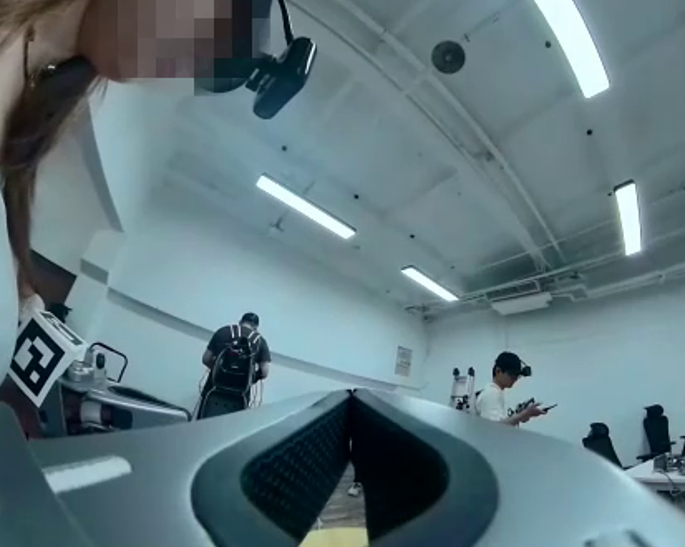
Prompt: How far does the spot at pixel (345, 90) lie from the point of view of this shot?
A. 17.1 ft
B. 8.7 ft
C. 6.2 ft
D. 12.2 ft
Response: C.

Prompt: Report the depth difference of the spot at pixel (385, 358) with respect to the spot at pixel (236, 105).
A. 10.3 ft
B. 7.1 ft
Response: B.

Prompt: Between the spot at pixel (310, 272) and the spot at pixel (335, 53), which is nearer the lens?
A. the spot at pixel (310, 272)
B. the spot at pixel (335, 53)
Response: B.

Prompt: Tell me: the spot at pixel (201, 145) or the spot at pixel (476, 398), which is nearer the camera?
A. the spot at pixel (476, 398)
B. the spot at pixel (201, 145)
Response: A.

